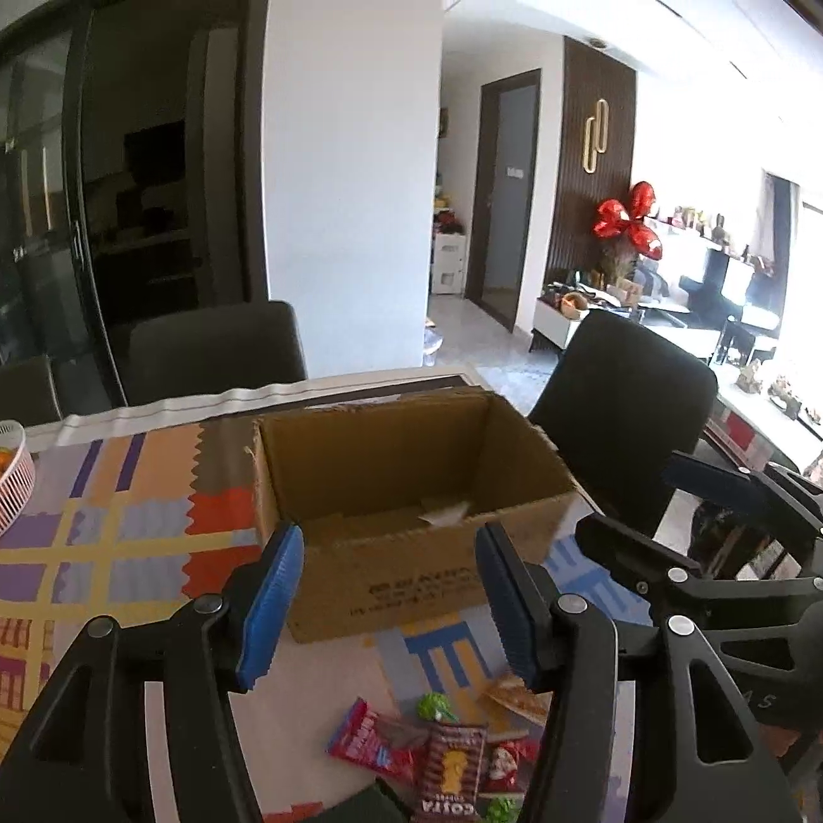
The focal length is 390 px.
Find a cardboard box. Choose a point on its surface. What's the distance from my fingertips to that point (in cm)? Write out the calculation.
Where the fingertips would meet: pixel (388, 532), depth ≈ 13.1 cm
Cardboard box: pixel (360, 475), depth ≈ 39.0 cm
Forward = object depth - fingertip depth = 39.0 - 13.1 = 25.9 cm
Right of the fingertips ≈ -2.8 cm
Down from the fingertips ≈ 1.1 cm
Straight-line distance = √(forward² + right² + down²) = √(25.9² + (-2.8)² + 1.1²) = 26.1 cm
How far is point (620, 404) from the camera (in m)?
0.71
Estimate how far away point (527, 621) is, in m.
0.07
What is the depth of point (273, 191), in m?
1.06
